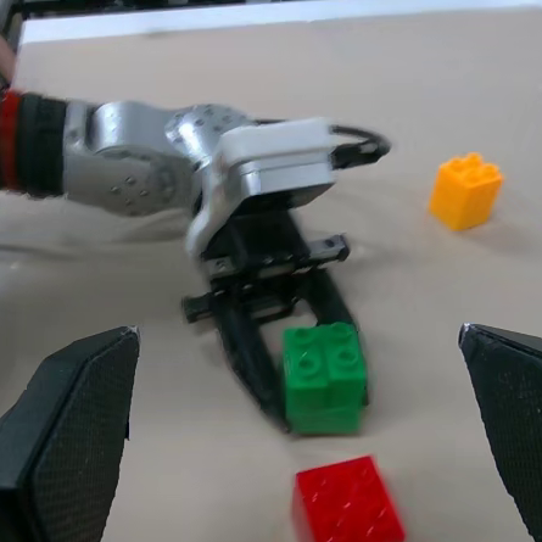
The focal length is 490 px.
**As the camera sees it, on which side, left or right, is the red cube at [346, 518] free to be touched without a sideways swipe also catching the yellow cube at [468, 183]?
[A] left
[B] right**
[A] left

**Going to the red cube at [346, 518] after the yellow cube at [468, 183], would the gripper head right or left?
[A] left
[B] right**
[A] left

